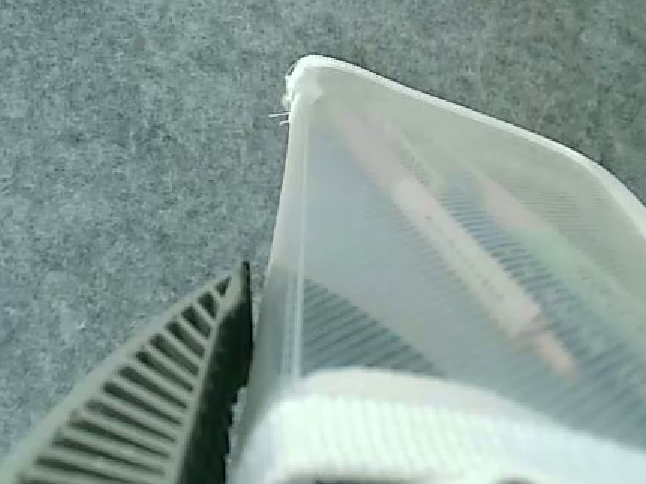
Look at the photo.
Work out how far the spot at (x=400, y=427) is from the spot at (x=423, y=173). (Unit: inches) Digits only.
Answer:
6.4
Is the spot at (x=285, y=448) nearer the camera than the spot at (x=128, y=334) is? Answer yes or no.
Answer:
Yes
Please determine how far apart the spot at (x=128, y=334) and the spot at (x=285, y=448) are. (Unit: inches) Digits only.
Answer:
6.9
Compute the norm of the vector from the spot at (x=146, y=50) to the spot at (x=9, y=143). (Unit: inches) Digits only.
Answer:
2.3
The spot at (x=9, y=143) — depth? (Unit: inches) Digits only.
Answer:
9.6
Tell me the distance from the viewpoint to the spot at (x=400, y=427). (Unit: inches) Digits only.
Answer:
3.5
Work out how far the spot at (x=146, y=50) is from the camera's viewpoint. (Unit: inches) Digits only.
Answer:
9.8
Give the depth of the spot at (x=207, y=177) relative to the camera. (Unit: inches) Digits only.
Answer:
9.9
